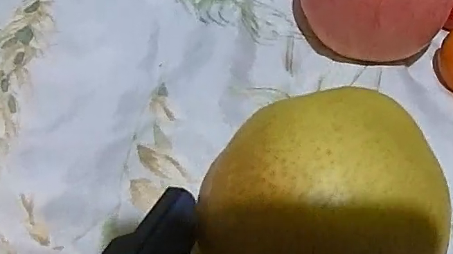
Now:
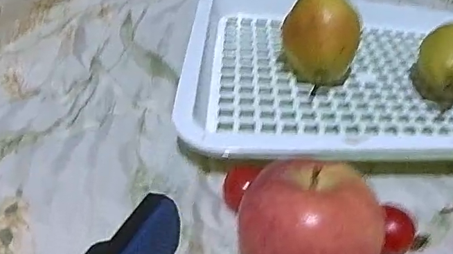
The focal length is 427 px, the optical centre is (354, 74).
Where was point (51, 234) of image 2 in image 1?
[80, 24]
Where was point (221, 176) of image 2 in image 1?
out of view
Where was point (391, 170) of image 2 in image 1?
out of view
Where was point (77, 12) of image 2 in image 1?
out of view
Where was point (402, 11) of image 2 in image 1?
out of view
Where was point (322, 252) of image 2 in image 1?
out of view
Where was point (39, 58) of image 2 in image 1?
out of view
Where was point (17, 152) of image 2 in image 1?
out of view
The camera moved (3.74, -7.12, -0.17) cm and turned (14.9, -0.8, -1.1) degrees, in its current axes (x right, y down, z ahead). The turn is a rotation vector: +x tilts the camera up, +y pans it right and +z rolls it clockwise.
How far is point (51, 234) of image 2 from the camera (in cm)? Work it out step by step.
Same point in image 1: (80, 24)
Lens distortion: too large to triangulate
Depth by eye ~ 18.2 cm
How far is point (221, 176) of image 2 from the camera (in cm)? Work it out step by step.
Same point in image 1: out of view, so can't triangulate
Depth by eye ~ 26.2 cm
